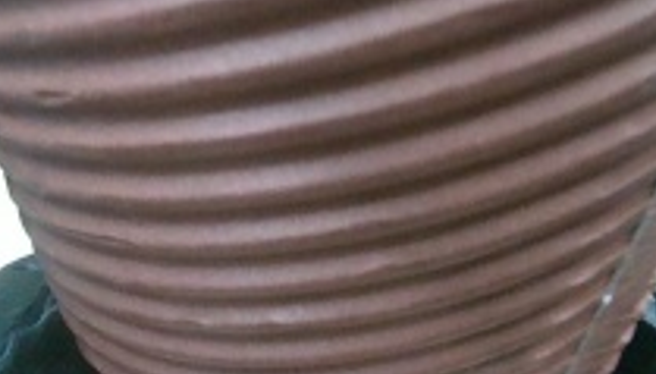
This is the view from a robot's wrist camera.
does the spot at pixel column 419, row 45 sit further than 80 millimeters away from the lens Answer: no
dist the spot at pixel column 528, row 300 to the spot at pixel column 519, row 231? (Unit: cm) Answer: 0.8 centimeters
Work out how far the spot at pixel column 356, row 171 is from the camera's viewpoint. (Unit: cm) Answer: 4.2 centimeters
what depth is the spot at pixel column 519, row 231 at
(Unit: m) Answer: 0.047 meters
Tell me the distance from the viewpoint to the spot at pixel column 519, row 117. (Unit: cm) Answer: 4.2 centimeters
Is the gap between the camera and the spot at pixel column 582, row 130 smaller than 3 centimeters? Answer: no
